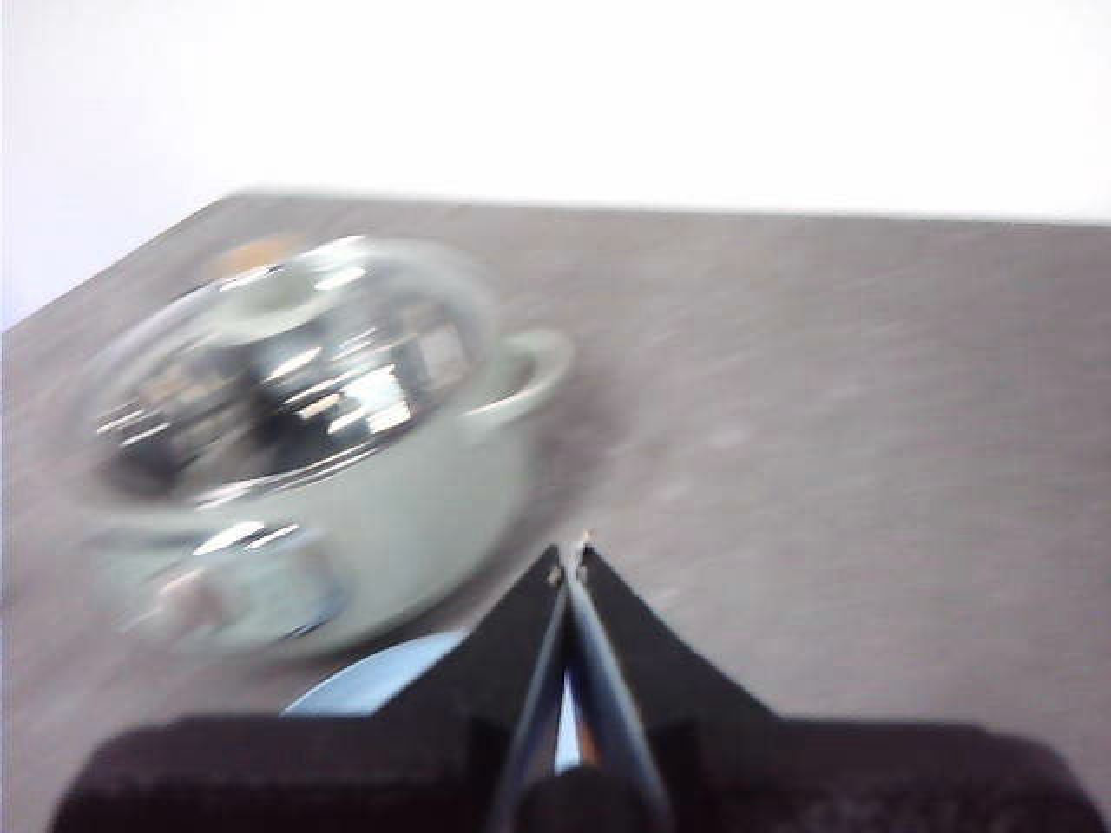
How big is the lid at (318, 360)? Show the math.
Physical size ≈ 22.1 cm
Opposite edges: (93, 437), (489, 303)
Apparent size = √((489 - 93)² + (437 - 303)²) = 418 px
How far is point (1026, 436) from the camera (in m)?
0.49
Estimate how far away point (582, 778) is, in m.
0.08
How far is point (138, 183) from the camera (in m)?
1.08
